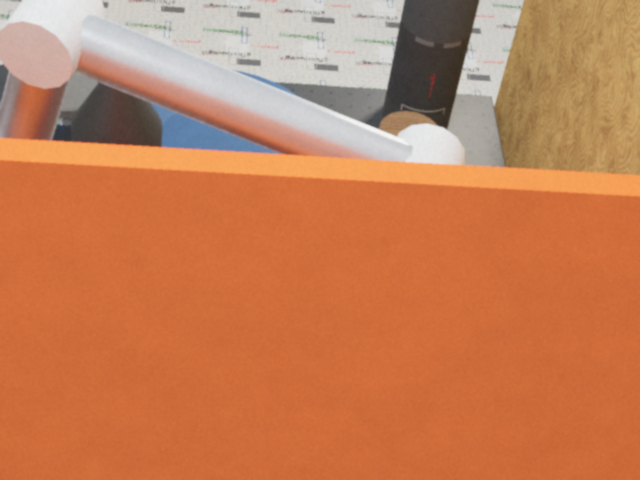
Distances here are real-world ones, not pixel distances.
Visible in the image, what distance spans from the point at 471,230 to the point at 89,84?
27.95 inches

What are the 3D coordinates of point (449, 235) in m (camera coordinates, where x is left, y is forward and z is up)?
(-0.086, 0.856, 0.003)

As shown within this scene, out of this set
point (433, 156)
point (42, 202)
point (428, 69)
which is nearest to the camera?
point (42, 202)

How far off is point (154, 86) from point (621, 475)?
50.3 cm

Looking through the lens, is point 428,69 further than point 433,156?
Yes

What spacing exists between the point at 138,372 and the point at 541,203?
32.5 cm

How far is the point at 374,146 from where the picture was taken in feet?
3.41

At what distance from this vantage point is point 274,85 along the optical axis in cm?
165.5

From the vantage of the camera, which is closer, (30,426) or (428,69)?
(30,426)

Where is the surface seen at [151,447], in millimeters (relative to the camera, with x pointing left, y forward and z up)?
(134, 1021, -165)

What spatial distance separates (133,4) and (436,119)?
1323mm

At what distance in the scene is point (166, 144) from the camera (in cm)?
157.4

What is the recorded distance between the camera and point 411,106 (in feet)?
5.26

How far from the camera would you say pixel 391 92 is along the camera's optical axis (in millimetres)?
1617

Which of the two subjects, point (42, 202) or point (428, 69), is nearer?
point (42, 202)

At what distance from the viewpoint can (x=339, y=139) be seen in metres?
1.03

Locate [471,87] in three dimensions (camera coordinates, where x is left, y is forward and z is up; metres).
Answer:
(-0.320, 2.708, 0.322)

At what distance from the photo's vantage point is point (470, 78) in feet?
8.95

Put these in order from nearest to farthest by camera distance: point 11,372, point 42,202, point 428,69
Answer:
point 42,202, point 11,372, point 428,69

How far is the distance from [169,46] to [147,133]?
22.5 centimetres

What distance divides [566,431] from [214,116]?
0.38m

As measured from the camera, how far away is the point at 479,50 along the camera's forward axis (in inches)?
110.23

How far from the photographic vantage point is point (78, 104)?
1417mm
